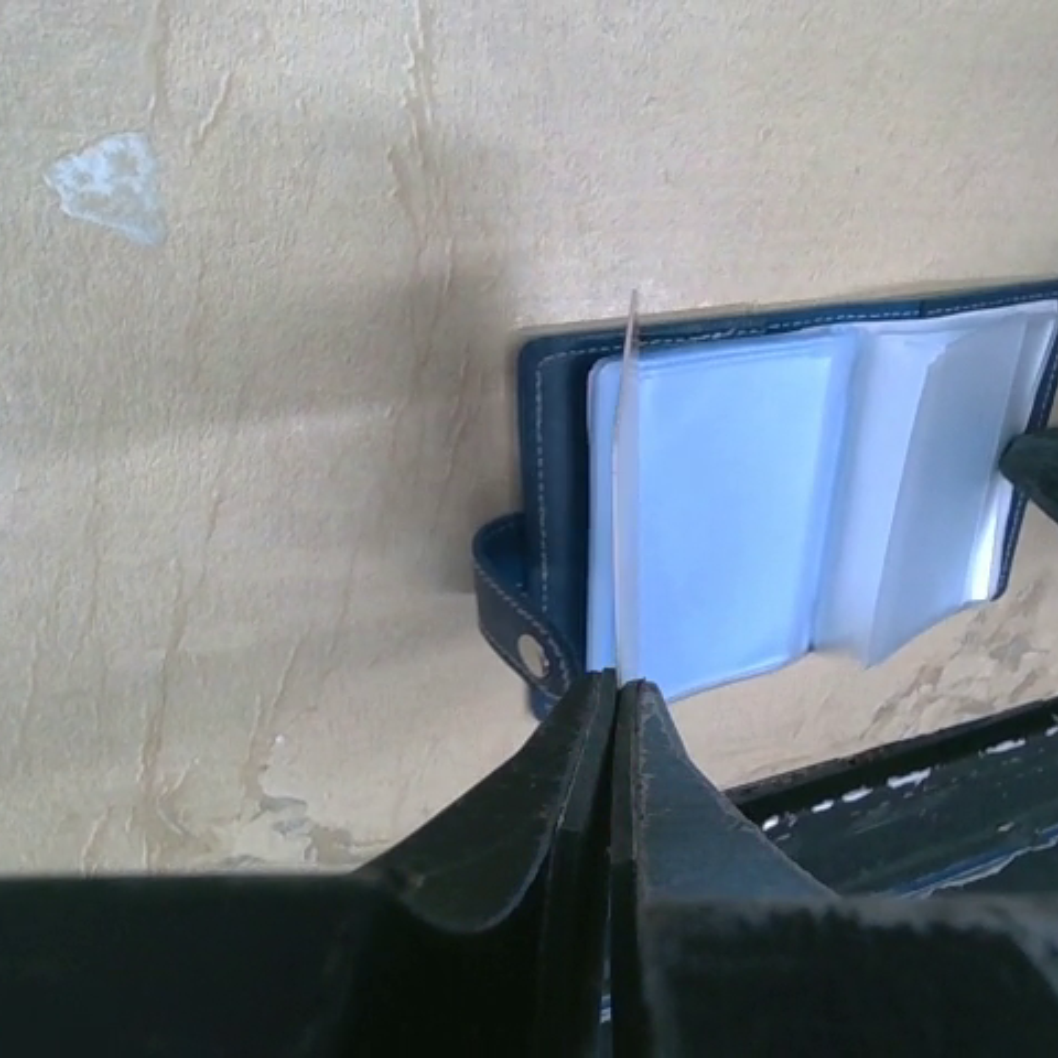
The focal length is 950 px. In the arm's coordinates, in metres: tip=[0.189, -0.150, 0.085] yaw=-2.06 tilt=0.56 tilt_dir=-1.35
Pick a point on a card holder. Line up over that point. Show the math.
Card holder: at (832, 413)
Spot straight below the gripper: (479, 494)
Gap right in the image ≈ 0.092 m
Gap up in the image ≈ 0.006 m
Image right, in the arm's axes = (cos(yaw), sin(yaw)) = (cos(-2.06), sin(-2.06)) = (-0.470, -0.883)
Image up, in the arm's axes = (-sin(yaw), cos(yaw)) = (0.883, -0.470)
Move = gap right * image right + gap up * image up = 0.092 * (-0.470, -0.883) + 0.006 * (0.883, -0.470) = (-0.038, -0.084) m
New position = tip + move = (0.189, -0.150) + (-0.038, -0.084) = (0.151, -0.234) m
Length of the move = sqrt((-0.038)^2 + (-0.084)^2) = 0.092 m
Already lined up (within 0.02 m)? 0.092 >= 0.02, so no
